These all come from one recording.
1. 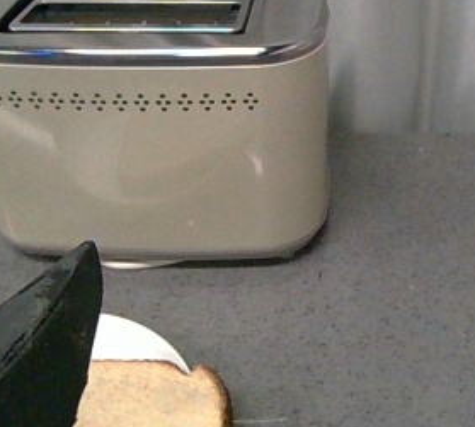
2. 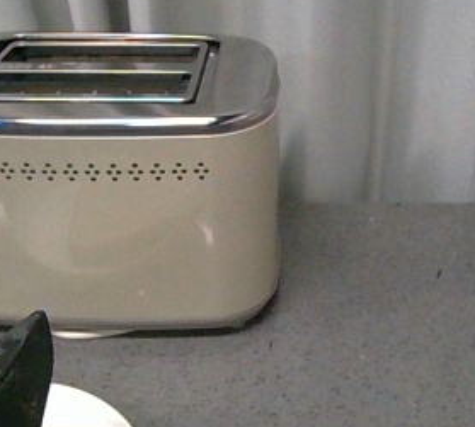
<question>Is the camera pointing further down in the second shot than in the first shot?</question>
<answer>No</answer>
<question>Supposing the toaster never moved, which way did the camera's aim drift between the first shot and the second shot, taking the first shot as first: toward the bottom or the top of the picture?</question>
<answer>The top</answer>
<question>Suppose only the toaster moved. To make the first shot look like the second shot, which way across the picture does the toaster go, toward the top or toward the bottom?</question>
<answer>Toward the bottom</answer>
